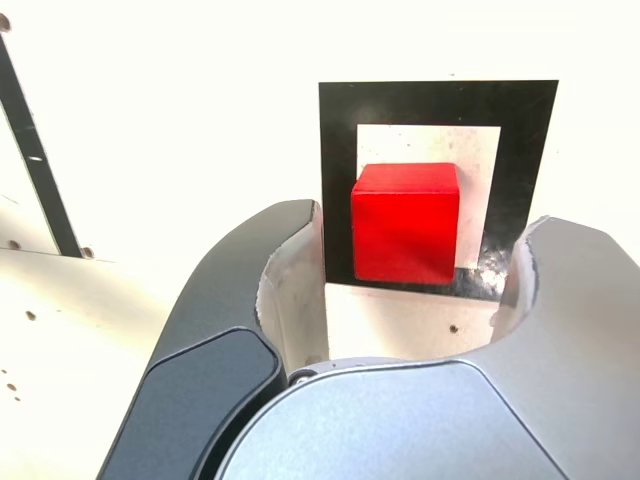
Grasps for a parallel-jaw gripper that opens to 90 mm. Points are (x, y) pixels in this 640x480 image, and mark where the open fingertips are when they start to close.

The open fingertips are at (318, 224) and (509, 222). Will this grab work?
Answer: Yes

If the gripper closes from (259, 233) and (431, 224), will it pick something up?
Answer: No

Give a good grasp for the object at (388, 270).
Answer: [[340, 209], [480, 212]]

